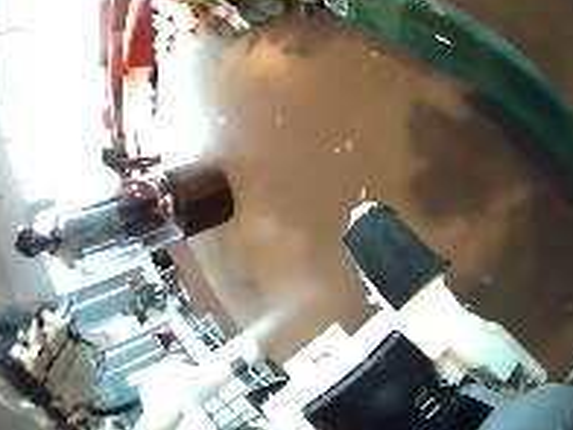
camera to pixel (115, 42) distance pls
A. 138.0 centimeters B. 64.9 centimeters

A. 138.0 centimeters

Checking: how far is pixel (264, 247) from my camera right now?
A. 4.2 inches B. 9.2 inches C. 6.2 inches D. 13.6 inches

D. 13.6 inches

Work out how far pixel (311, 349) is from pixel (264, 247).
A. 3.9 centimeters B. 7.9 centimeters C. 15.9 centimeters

C. 15.9 centimeters

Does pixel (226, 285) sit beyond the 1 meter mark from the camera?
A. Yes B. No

B. No

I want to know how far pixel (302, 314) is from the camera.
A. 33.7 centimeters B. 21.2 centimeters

A. 33.7 centimeters

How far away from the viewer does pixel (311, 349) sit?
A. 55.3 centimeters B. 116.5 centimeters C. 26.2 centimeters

C. 26.2 centimeters

